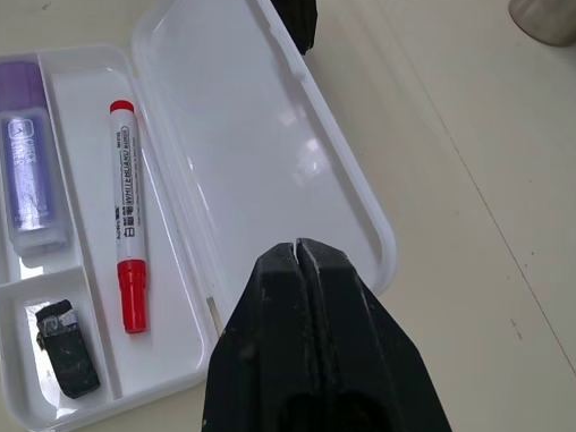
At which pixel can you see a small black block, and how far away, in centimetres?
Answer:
(65, 349), 18.1 centimetres
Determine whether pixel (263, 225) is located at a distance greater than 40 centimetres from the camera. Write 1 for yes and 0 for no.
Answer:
0
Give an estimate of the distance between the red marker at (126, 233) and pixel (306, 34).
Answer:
14.2 centimetres.
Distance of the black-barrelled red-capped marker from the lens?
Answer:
Not found.
